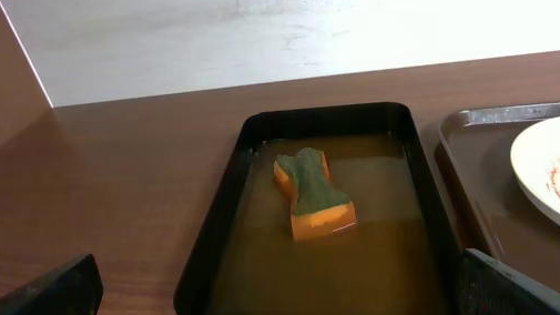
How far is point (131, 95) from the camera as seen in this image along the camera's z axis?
0.67 m

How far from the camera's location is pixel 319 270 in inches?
11.26

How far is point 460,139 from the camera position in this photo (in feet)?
1.30

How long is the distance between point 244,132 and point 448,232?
24.0 centimetres

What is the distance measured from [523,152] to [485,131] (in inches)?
2.63

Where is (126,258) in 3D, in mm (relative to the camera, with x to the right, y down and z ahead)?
(-140, 93, 332)

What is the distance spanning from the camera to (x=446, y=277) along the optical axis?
0.842ft

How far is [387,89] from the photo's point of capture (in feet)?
1.74

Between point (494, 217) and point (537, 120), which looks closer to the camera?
point (494, 217)

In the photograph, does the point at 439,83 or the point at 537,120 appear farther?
the point at 439,83

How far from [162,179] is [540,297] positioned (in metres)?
0.41

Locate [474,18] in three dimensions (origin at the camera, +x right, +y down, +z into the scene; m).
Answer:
(0.294, -0.211, 0.532)

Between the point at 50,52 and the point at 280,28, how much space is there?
418 millimetres

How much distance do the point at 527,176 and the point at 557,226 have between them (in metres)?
0.05

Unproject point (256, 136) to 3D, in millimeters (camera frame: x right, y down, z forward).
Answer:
(-29, -25, 441)

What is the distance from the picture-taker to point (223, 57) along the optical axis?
0.61 metres

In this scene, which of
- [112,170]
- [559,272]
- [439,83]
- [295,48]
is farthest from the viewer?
[295,48]

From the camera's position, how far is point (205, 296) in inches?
10.96

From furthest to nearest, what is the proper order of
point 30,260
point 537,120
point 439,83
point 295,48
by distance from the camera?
1. point 295,48
2. point 439,83
3. point 537,120
4. point 30,260

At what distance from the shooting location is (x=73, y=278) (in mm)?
85

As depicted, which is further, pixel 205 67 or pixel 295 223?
pixel 205 67

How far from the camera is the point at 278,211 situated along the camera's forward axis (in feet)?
1.14
